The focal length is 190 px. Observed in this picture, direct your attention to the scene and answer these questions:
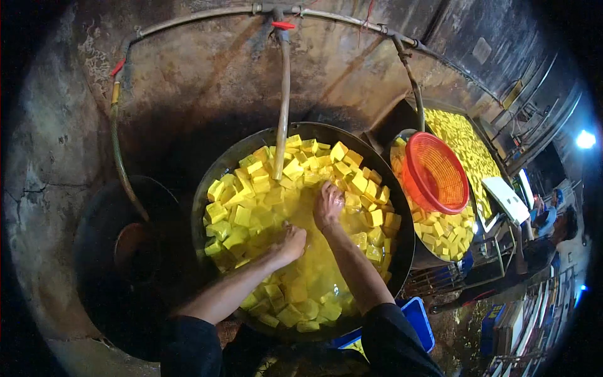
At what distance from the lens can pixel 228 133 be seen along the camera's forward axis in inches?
39.33

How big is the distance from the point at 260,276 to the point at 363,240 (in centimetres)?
31.2

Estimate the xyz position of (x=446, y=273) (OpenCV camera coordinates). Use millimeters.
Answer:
(1176, 671, 1129)

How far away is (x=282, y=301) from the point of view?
412mm

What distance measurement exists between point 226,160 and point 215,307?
0.37 metres

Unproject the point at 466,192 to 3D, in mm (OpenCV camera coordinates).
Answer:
(608, 7, 520)

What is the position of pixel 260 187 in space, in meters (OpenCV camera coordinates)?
(-0.112, -0.008, 0.536)

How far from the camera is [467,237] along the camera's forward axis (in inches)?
21.77

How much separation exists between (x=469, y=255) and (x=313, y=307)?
5.434 ft

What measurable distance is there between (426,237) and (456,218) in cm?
22.4

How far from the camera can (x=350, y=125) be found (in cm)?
130.9

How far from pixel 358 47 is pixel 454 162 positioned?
68.7 centimetres

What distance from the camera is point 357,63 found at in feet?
2.71

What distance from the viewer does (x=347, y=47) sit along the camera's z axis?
28.70 inches

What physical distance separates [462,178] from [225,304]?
2.657 feet

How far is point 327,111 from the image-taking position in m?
1.12

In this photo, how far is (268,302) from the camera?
409mm

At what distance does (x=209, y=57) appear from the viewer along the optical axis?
592mm
